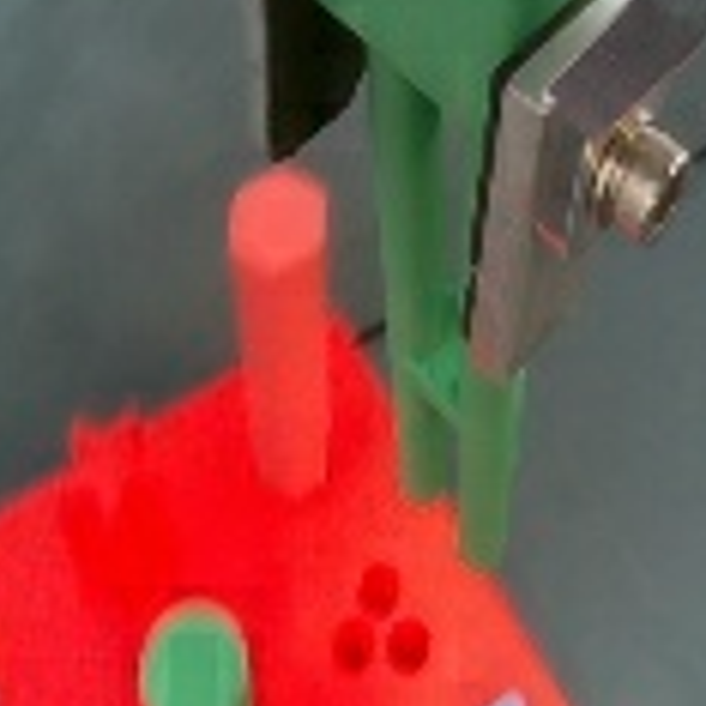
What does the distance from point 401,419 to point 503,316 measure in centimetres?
8.7

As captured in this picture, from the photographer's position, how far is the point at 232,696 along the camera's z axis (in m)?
0.280

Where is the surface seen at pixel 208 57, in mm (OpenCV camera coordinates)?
(-65, -100, 430)

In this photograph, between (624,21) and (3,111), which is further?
(3,111)

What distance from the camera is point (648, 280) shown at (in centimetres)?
49.6

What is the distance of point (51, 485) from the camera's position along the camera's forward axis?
1.220 feet

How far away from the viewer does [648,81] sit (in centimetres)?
10.9

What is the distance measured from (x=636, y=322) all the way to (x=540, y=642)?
0.149 meters

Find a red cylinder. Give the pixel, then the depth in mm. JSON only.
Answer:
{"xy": [286, 322], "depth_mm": 312}

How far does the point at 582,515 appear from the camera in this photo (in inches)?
16.83

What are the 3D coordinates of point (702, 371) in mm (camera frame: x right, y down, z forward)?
(173, 7, 467)

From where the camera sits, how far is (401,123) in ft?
0.515

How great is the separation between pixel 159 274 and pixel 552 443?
0.191 meters

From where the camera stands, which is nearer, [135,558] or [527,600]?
[135,558]

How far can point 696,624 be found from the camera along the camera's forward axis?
402 mm

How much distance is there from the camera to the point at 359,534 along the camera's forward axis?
0.365 meters

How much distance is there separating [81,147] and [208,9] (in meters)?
0.074
